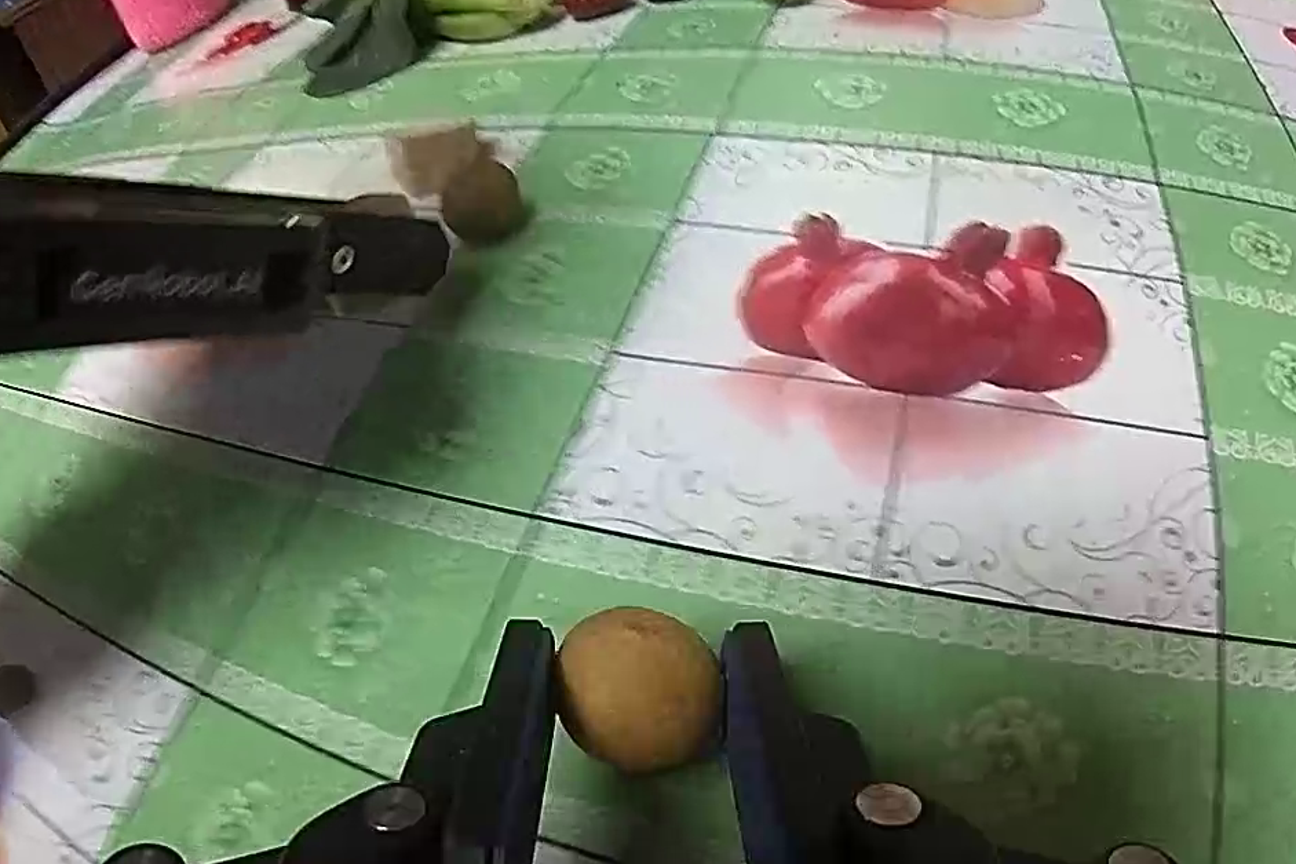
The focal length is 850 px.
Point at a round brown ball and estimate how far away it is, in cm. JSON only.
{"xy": [635, 671], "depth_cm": 11.0}
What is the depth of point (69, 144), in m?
0.41
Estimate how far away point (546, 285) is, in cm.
21.7
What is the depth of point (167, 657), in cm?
16.3
